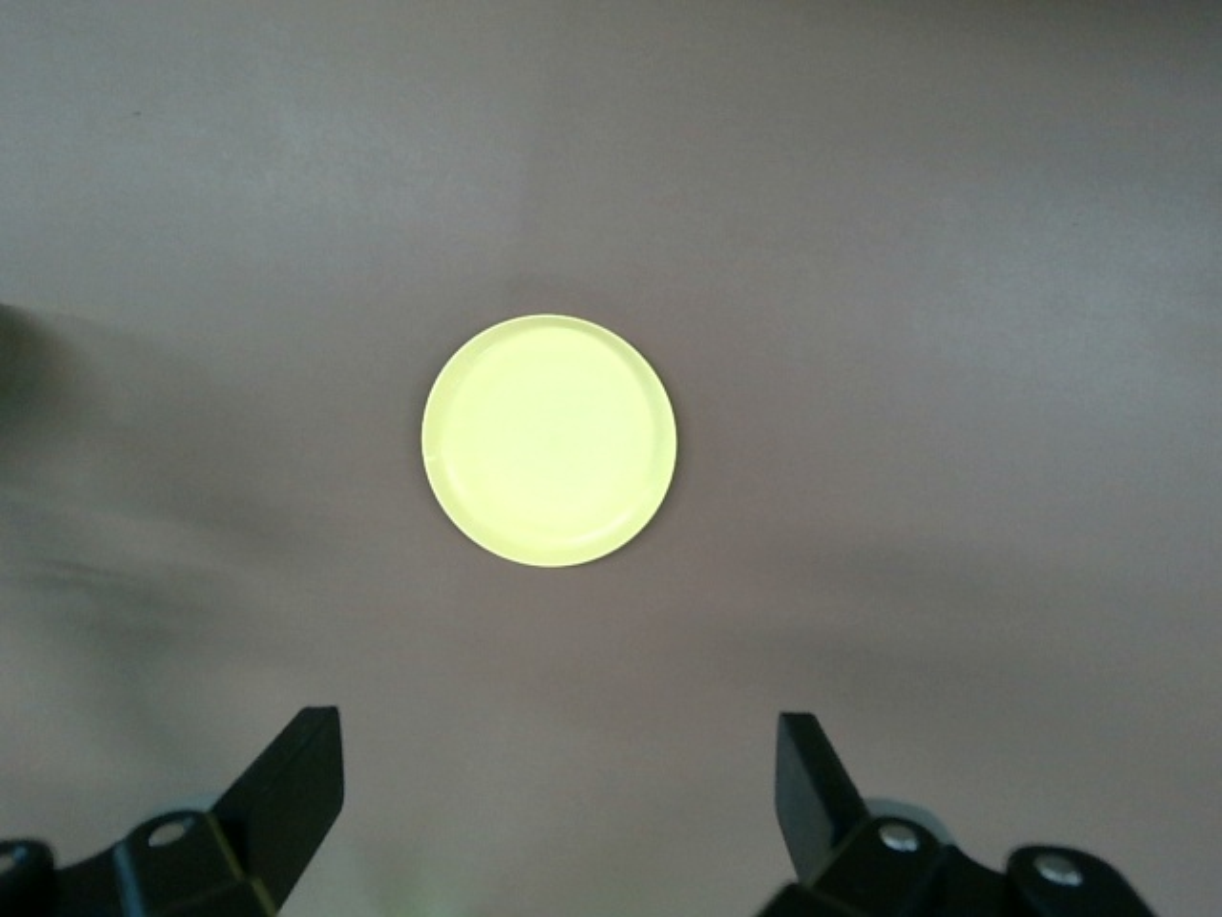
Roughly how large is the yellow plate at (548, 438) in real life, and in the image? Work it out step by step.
Physical size: about 18.8 cm
Opposite edges: (421, 440), (676, 440)
Size in pixels = 676 - 421 = 255 px
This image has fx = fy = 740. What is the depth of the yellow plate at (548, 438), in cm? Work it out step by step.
Distance from the camera = focal length * physical size / size in pixels = 740 * 18.8 / 255 = 54.6 cm
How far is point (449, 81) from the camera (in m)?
0.51
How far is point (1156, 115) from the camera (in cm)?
50.5
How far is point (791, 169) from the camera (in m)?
0.52
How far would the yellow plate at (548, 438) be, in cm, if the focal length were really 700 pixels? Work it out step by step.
Distance from the camera = focal length * physical size / size in pixels = 700 * 18.8 / 255 = 51.6 cm
